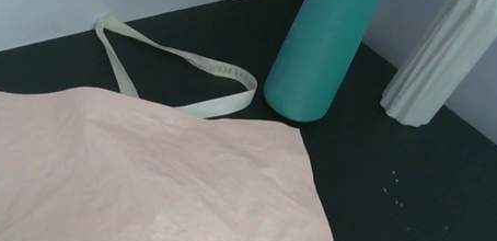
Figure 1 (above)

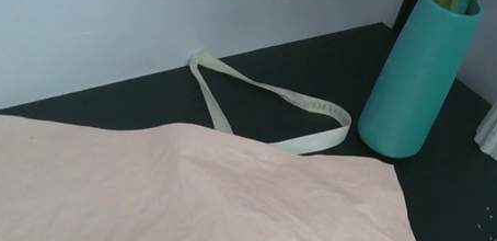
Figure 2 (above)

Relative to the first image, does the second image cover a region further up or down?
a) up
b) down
a
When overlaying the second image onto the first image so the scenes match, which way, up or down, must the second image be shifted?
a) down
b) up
b
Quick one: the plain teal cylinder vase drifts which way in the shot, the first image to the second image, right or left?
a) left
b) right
b
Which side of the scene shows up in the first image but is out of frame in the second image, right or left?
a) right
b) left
a
